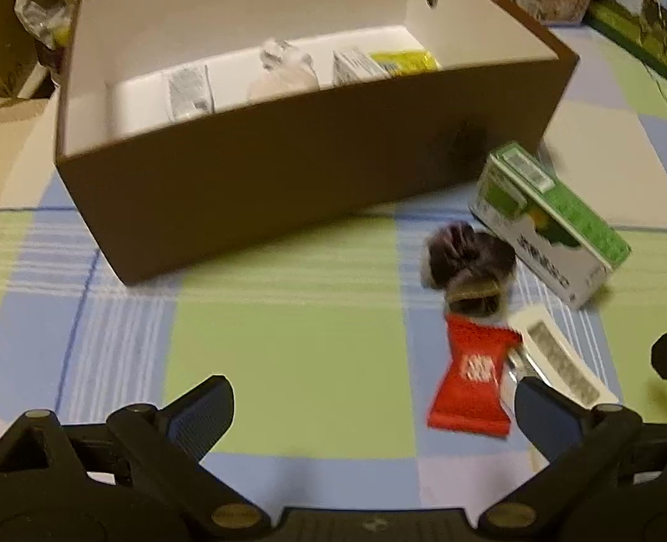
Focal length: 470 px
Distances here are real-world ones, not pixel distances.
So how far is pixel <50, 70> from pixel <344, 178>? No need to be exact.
1068 mm
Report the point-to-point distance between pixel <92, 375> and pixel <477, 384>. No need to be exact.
233 mm
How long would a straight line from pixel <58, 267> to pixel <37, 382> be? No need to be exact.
90 mm
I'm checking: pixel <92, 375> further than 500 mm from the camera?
no
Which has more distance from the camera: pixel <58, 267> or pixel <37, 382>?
pixel <58, 267>
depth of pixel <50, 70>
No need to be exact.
945 mm
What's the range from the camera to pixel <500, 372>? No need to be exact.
247 mm
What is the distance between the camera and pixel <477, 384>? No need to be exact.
247 mm
